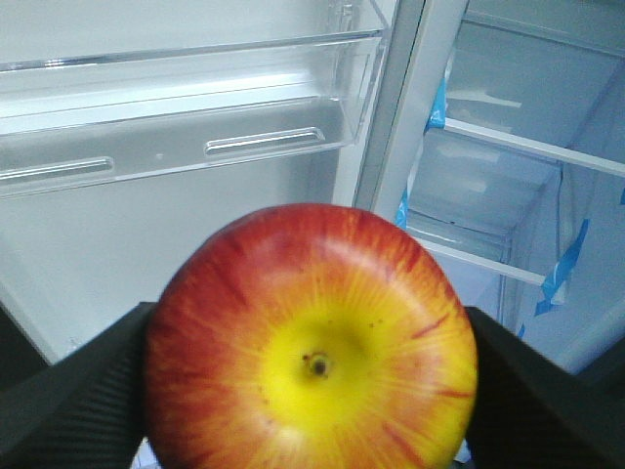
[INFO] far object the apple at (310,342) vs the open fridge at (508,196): the open fridge
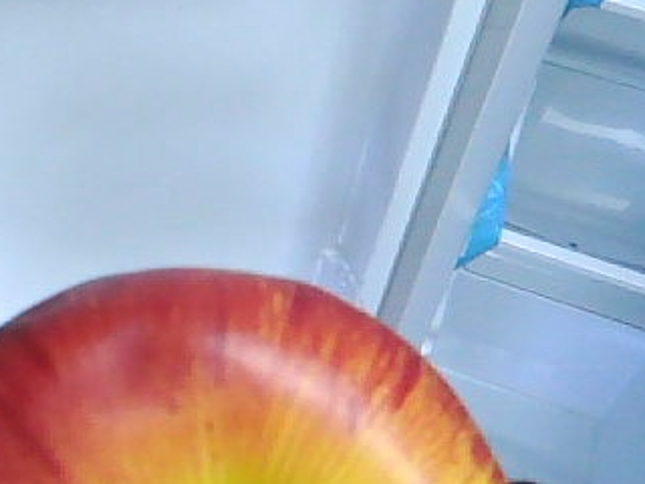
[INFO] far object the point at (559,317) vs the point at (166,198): the point at (559,317)
